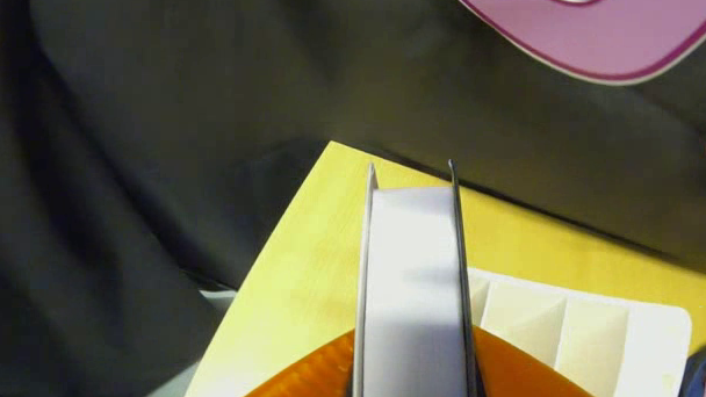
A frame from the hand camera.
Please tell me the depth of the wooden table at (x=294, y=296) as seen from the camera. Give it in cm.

Somewhere near 43.5 cm.

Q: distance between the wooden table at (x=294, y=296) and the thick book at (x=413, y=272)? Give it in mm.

Roughly 343 mm.

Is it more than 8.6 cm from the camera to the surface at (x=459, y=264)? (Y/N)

Y

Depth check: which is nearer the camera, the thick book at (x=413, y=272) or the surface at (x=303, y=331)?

The thick book at (x=413, y=272) is nearer.

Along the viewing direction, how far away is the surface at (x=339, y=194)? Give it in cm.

About 52.8 cm from the camera.

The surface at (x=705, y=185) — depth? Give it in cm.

Approximately 29.0 cm.

